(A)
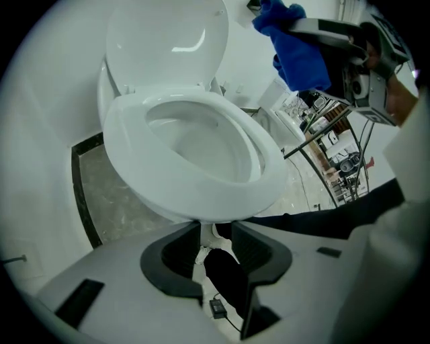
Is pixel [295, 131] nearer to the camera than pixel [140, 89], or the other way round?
pixel [140, 89]
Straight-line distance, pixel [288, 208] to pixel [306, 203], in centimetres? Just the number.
50.2
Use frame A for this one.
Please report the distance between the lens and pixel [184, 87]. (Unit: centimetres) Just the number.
27.5
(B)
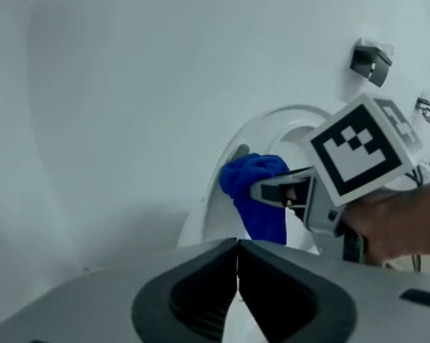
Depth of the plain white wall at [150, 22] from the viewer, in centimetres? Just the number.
33.7
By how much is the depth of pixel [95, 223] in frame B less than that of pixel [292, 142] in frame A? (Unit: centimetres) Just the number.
30.2
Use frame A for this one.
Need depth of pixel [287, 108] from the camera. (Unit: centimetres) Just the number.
106.5
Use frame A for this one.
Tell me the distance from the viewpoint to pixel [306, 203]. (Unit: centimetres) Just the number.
109.9
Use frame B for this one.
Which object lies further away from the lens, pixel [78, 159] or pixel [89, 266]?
pixel [89, 266]
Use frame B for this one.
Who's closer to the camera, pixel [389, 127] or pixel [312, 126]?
pixel [389, 127]
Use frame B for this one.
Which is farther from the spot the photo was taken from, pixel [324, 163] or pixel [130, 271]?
pixel [324, 163]
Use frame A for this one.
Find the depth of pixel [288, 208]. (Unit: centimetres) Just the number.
93.6
